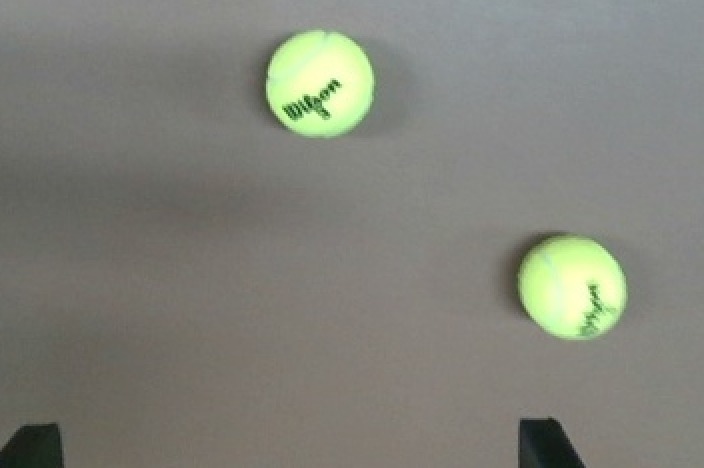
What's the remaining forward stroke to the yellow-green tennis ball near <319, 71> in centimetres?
Roughly 33 cm

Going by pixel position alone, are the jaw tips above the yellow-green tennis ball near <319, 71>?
No

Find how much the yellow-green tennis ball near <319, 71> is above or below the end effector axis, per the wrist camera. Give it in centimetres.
7 cm up

